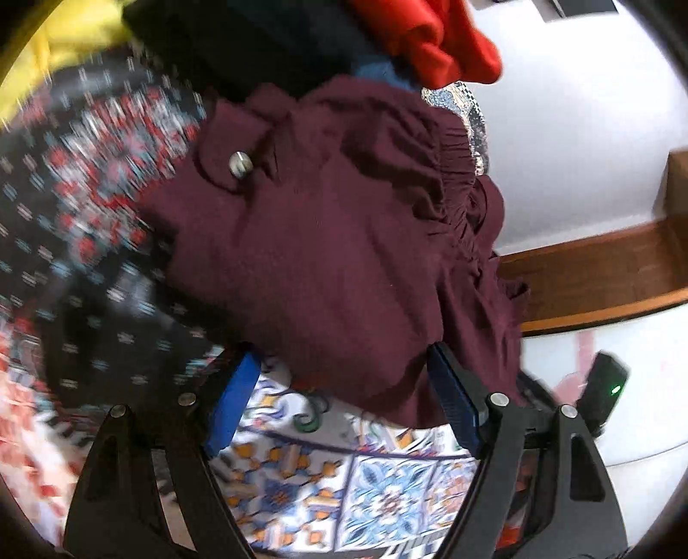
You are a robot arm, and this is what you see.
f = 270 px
Prompt: Find the depth of the button at (241, 164). Answer in inches. Number only.
Response: 4.1

Prompt: Ranking the spot at pixel (188, 128) and the spot at pixel (537, 420) by distance from the camera, which comes out farther?
Response: spot at pixel (188, 128)

Prompt: Check if the spot at pixel (199, 253) is closer to camera than the spot at pixel (269, 61).
Response: Yes.

Prompt: How far away does the spot at pixel (296, 88) sit from the point where this was shot in inches? Number only.
Response: 5.2

Prompt: Estimate how far from the lens the spot at pixel (295, 146) is. Answer in inches. Number only.
Response: 4.2

